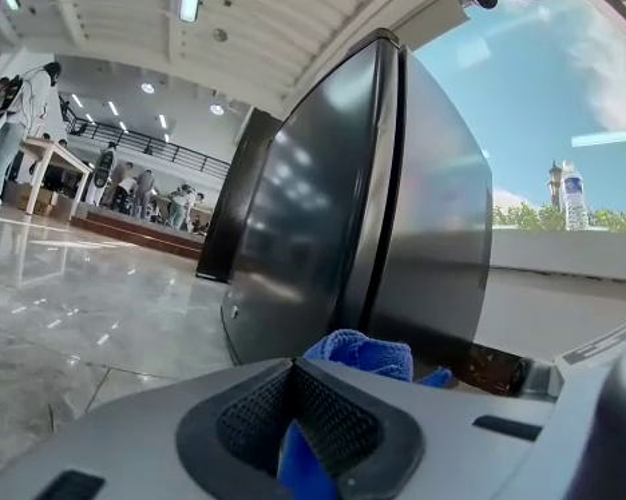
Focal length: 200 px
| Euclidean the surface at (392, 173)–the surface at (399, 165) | 0.6 inches |
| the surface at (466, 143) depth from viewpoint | 10.9 inches |
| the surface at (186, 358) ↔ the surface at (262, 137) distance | 48.6 inches |
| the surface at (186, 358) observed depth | 9.3 inches |
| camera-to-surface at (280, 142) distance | 15.4 inches |
